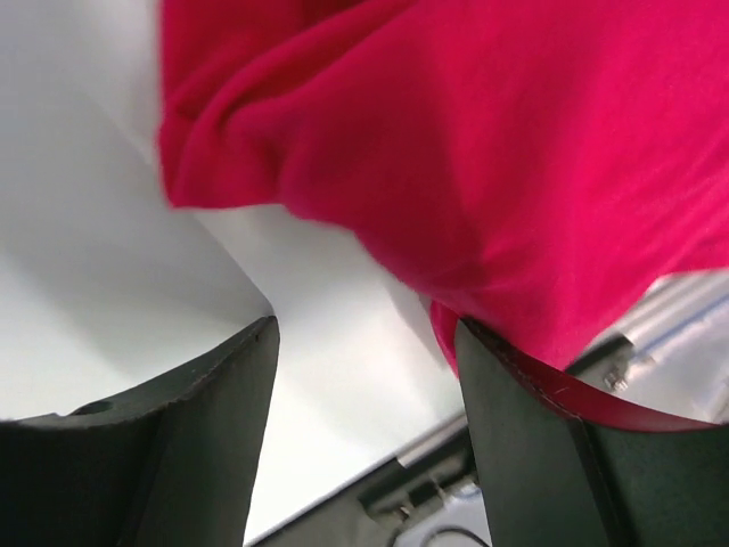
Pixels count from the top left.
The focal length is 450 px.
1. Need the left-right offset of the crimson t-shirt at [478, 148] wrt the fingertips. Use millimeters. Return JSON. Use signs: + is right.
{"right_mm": 30}
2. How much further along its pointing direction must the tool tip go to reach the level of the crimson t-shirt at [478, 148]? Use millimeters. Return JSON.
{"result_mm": 18}
